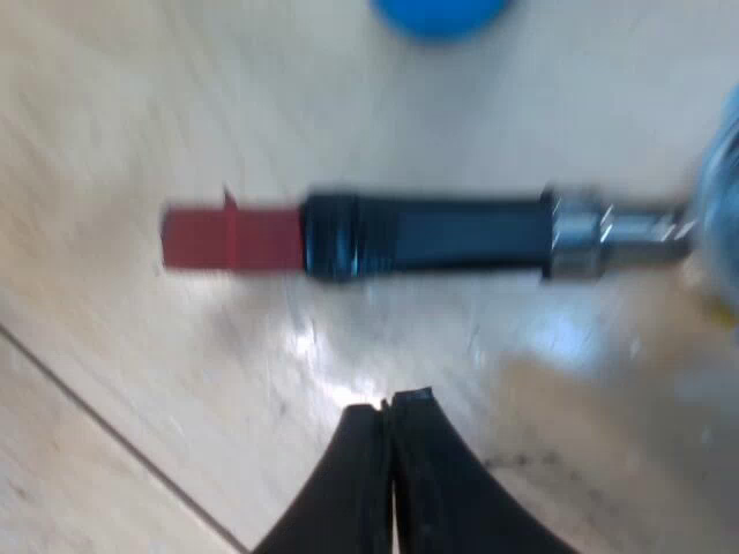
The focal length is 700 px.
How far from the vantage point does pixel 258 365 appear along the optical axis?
235mm

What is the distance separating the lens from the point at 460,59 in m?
0.22

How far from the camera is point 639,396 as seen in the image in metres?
0.20

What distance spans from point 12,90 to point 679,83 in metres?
0.23

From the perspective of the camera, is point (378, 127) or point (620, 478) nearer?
point (620, 478)

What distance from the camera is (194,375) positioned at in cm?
24.2

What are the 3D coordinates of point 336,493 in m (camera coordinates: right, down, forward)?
(-0.005, 0.024, 0.083)

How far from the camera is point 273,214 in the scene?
20.0cm

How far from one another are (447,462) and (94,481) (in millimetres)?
203

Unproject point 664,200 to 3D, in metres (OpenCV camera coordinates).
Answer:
(0.079, -0.025, 0.197)

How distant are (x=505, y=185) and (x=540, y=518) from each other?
98 mm

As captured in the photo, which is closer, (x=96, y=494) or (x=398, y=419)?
(x=398, y=419)

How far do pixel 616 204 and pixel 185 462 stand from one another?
0.16 m

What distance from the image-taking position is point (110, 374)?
25.2 centimetres

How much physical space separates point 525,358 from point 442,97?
0.274ft

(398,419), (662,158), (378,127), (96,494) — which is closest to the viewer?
(398,419)

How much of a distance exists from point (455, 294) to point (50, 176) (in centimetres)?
15.9

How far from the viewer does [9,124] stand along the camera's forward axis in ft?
0.88

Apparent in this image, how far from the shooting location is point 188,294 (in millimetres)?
244

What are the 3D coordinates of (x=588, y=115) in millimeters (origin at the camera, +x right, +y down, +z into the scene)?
(60, -50, 204)

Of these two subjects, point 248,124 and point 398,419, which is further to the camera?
point 248,124

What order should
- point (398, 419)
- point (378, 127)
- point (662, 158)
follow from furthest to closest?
point (378, 127) > point (662, 158) > point (398, 419)

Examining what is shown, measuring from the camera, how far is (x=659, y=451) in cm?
19.7
